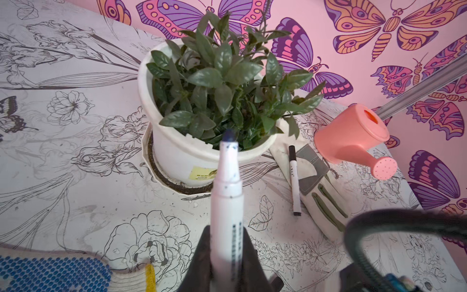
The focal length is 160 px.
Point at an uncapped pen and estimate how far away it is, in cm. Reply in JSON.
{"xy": [227, 182], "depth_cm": 6.0}
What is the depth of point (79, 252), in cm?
18.5
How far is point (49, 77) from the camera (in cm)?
26.8
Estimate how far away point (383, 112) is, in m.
0.647
